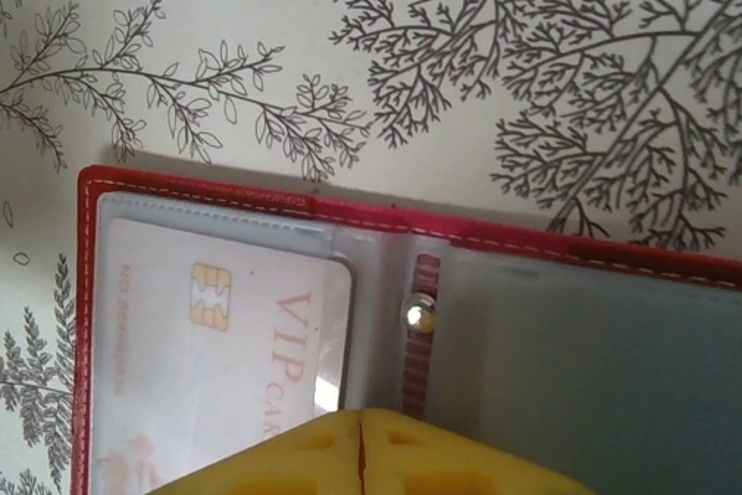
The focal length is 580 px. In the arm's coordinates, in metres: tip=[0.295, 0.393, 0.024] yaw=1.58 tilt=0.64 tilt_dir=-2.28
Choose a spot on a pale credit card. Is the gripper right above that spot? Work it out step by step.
Pale credit card: at (221, 334)
Spot straight below the gripper: (381, 420)
Offset right in the picture: about -0.032 m
Offset up in the picture: about 0.012 m
Picture right, in the arm's axes = (cos(yaw), sin(yaw)) = (cos(1.58), sin(1.58)) = (-0.009, 1.000)
Picture up, in the arm's axes = (-sin(yaw), cos(yaw)) = (-1.000, -0.009)
Move = offset right * picture right + offset up * picture up = -0.032 * (-0.009, 1.000) + 0.012 * (-1.000, -0.009) = (-0.012, -0.032) m
Goal = tip + move = (0.295, 0.393) + (-0.012, -0.032) = (0.283, 0.361) m
Length of the move = sqrt((-0.012)^2 + (-0.032)^2) = 0.034 m
Lined up (within 0.02 m)? 0.034 >= 0.02, so no
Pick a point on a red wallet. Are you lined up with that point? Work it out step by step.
Red wallet: at (645, 372)
Spot straight below the gripper: (381, 420)
Offset right in the picture: about 0.041 m
Offset up in the picture: about 0.014 m
Picture right, in the arm's axes = (cos(yaw), sin(yaw)) = (cos(1.58), sin(1.58)) = (-0.009, 1.000)
Picture up, in the arm's axes = (-sin(yaw), cos(yaw)) = (-1.000, -0.009)
Move = offset right * picture right + offset up * picture up = 0.041 * (-0.009, 1.000) + 0.014 * (-1.000, -0.009) = (-0.014, 0.041) m
Goal = tip + move = (0.295, 0.393) + (-0.014, 0.041) = (0.281, 0.434) m
Length of the move = sqrt((-0.014)^2 + 0.041^2) = 0.043 m
Lined up (within 0.02 m)? 0.043 >= 0.02, so no
